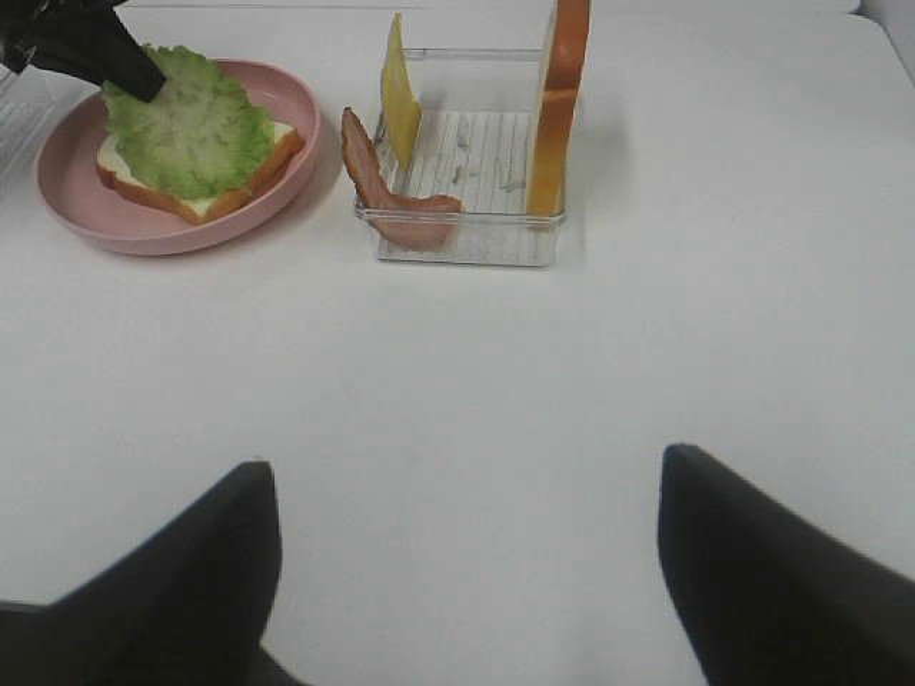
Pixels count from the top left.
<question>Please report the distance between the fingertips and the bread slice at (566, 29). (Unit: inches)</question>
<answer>~14.2 inches</answer>
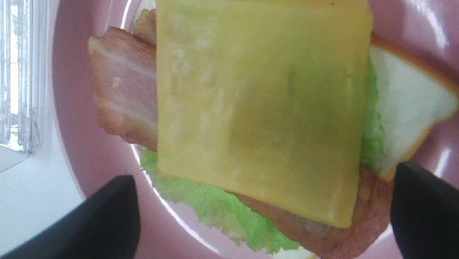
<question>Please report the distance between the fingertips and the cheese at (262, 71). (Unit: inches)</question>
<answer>~1.7 inches</answer>
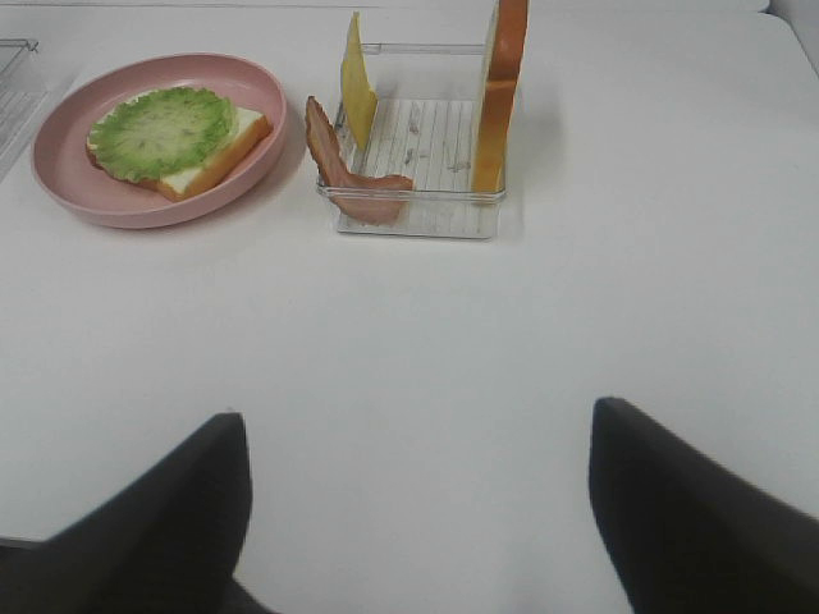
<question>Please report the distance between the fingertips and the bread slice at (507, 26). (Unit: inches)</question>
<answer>~14.2 inches</answer>
